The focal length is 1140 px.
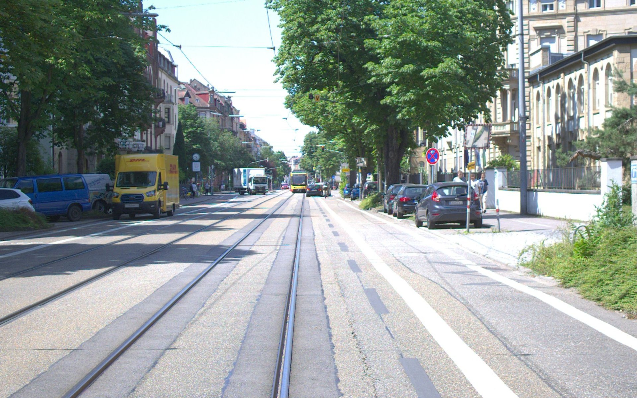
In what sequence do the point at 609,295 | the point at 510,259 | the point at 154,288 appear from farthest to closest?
the point at 510,259, the point at 154,288, the point at 609,295

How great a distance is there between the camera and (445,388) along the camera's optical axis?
8.38m

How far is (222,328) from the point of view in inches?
454

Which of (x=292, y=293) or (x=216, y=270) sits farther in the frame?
(x=216, y=270)

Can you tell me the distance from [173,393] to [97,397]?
52 centimetres

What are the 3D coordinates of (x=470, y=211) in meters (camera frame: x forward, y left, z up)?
(34.90, -4.75, -0.51)

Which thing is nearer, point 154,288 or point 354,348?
point 354,348

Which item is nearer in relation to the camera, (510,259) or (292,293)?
(292,293)

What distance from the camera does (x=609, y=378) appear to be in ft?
29.6

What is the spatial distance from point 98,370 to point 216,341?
1795 millimetres

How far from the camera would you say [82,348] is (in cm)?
1016

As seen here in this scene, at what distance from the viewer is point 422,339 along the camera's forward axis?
35.6ft

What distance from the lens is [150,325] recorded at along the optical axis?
38.9 feet

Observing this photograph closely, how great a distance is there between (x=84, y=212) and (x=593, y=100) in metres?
29.3

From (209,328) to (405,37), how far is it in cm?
3165

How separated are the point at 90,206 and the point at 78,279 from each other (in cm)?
2966

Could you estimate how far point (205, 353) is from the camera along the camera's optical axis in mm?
9857

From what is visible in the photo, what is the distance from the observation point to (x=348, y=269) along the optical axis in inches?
761

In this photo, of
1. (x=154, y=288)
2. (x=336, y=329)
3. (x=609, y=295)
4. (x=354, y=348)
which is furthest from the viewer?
(x=154, y=288)

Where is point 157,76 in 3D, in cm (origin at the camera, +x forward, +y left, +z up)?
(5943, 832, 617)

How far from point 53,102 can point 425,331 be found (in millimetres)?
48712

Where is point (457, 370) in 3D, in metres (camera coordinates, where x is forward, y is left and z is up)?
(9.01, -1.12, -1.38)

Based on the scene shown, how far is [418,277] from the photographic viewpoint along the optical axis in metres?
18.0
